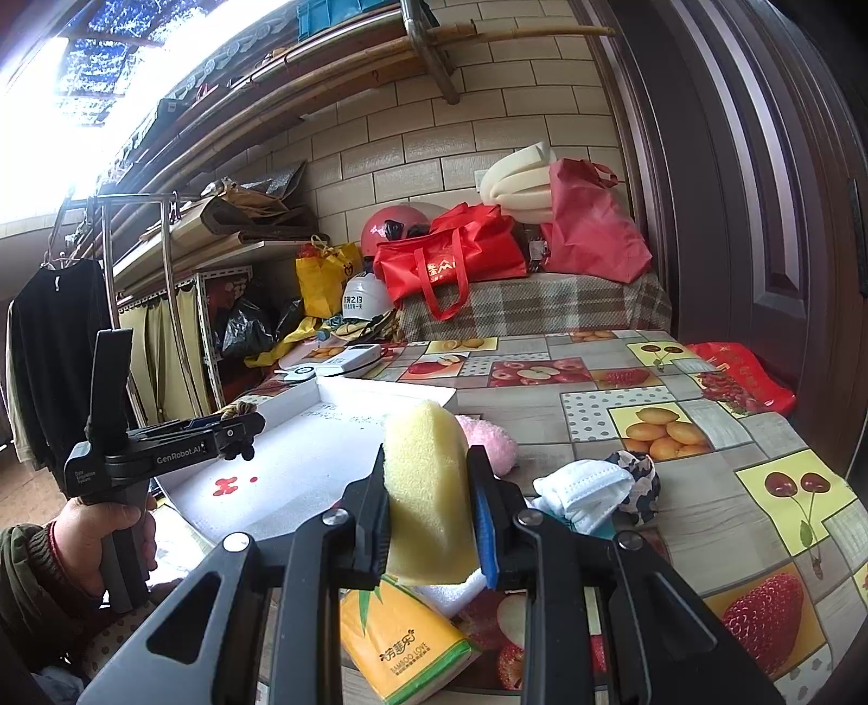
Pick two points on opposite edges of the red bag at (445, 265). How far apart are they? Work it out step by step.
Real size: about 37.5 cm
Edge pixels: (389, 293), (511, 233)
Apparent size = sqrt((511 - 389)^2 + (293 - 233)^2) = 136 px
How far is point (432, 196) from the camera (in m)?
1.125
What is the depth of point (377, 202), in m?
1.184
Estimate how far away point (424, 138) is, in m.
1.057
